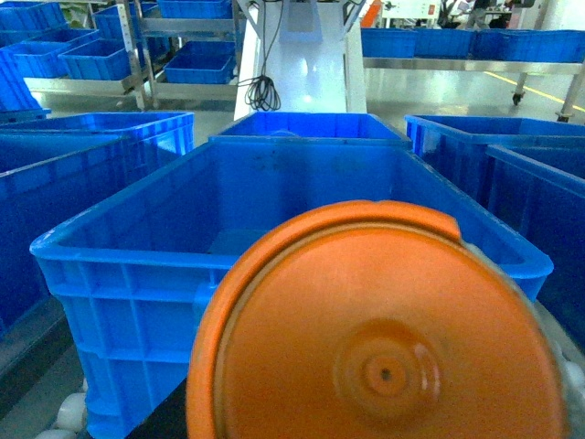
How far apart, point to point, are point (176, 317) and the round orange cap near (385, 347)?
Approximately 17.7 cm.

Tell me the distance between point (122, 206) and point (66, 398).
Approximately 18.7 cm.

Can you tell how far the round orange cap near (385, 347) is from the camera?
Approximately 8.6 cm.

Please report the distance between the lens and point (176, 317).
Approximately 23.1 cm.

